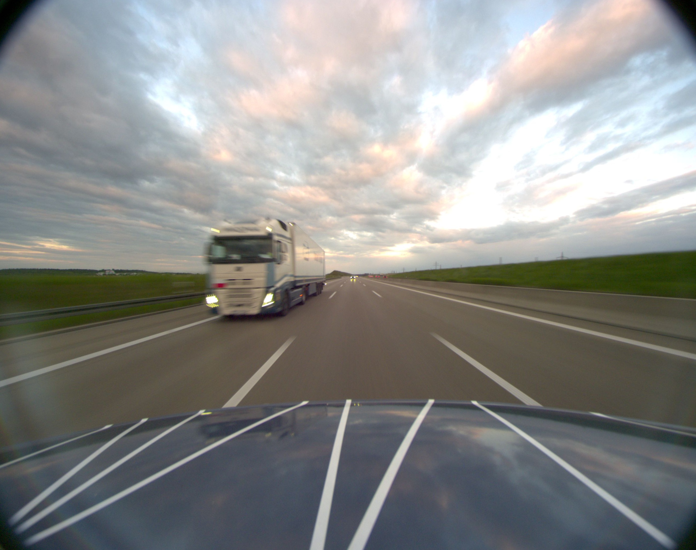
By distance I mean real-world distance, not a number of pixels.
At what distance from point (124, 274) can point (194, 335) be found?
959 cm

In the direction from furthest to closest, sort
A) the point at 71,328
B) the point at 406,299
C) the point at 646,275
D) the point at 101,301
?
the point at 646,275 → the point at 406,299 → the point at 101,301 → the point at 71,328

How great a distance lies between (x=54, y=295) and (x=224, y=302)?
7.68 metres

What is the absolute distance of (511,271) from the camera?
48.0 m

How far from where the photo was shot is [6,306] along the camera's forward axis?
26.8 feet

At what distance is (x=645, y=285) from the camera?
23859mm

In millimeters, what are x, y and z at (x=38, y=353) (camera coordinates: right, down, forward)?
(-7380, 1791, 5804)

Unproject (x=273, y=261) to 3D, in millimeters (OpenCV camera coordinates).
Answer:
(-2650, -546, 8493)

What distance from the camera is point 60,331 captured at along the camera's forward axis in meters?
7.73

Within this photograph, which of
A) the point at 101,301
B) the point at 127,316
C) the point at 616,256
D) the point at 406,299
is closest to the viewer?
the point at 127,316

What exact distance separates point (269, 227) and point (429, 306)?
28.0 feet

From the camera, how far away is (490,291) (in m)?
12.3

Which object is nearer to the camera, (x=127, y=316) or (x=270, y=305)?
(x=270, y=305)

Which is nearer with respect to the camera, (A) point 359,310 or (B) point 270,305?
(B) point 270,305

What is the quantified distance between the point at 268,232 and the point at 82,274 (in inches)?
383

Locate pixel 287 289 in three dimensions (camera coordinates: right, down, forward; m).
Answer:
(-2.50, 0.46, 9.93)

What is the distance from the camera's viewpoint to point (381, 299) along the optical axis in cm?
1644

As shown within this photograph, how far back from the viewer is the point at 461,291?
15.6 m

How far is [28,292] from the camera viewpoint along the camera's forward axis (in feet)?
29.8

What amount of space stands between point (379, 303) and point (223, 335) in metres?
8.87

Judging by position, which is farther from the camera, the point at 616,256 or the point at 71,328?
the point at 616,256

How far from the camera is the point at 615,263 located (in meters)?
29.9

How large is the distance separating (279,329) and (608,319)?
9.27 meters
